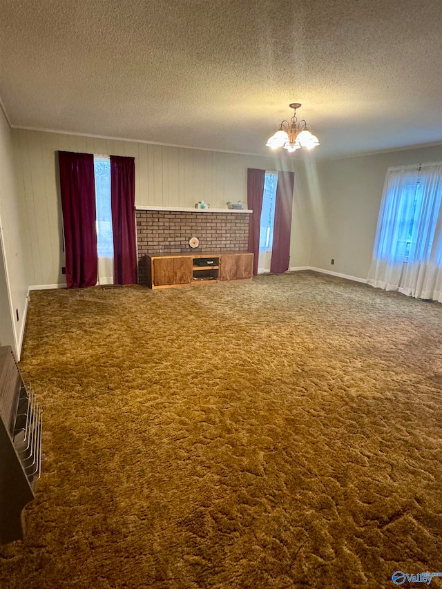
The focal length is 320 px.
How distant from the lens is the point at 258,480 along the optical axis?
171 centimetres

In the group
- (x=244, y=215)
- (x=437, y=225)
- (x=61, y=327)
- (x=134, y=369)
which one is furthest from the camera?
(x=244, y=215)

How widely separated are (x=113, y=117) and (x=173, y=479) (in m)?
4.11

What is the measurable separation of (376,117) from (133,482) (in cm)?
422

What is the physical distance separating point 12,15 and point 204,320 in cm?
311

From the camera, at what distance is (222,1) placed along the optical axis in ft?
5.66

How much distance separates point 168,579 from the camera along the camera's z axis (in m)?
1.24

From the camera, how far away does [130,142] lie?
17.9 ft

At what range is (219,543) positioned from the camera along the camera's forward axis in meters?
1.39

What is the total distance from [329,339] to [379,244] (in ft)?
10.8

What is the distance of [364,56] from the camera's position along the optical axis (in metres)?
2.28

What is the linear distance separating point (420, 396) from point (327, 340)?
112cm

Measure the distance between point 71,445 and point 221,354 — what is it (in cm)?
154

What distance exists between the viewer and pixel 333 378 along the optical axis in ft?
9.11

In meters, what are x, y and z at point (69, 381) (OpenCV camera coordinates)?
(-1.21, 0.70, 2.60)

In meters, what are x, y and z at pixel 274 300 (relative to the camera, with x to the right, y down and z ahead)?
(0.84, 0.10, 5.07)

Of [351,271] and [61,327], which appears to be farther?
[351,271]

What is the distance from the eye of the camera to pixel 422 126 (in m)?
4.01

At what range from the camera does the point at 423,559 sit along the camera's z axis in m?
1.35

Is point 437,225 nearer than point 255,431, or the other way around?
point 255,431

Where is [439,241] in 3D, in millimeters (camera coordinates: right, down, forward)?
(3425, -833, 5090)

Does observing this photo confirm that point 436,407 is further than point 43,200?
No

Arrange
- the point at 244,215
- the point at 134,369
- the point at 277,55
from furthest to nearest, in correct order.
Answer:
the point at 244,215 → the point at 134,369 → the point at 277,55
